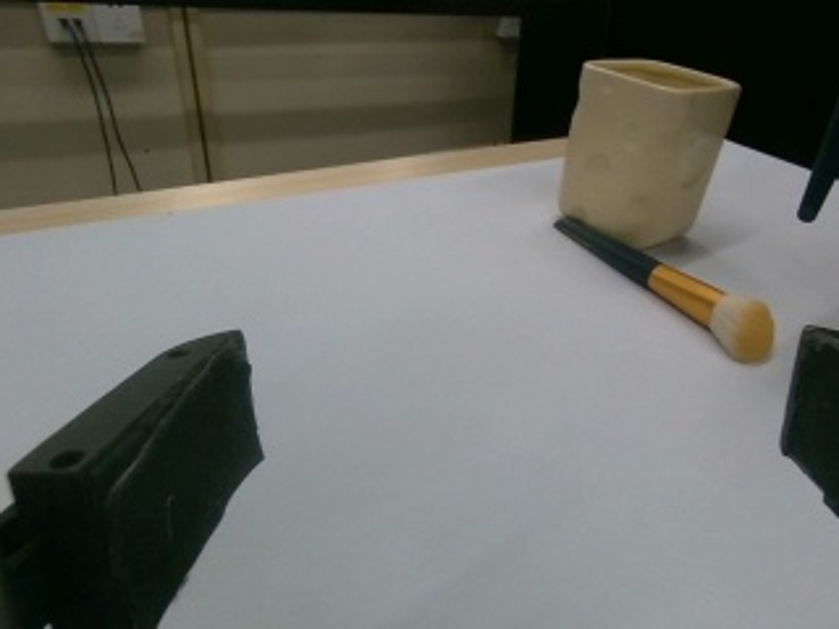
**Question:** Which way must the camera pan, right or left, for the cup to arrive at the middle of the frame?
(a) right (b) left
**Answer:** a

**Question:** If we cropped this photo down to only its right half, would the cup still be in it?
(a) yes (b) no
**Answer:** a

